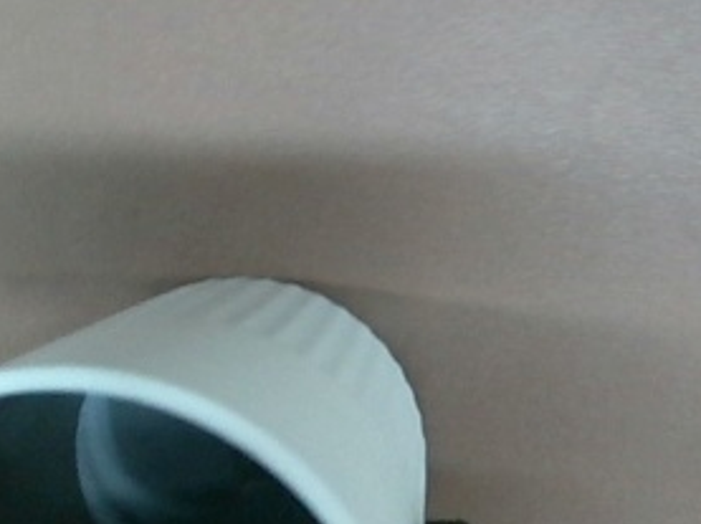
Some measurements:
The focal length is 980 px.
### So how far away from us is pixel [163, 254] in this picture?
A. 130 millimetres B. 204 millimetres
B

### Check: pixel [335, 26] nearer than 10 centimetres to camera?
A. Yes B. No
B

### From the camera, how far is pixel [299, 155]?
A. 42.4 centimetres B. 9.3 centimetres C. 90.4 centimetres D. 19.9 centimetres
D

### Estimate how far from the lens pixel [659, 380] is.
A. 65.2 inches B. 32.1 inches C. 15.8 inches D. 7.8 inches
D

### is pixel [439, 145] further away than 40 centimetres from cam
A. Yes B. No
B

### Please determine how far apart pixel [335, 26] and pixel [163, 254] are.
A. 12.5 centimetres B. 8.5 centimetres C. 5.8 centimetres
C

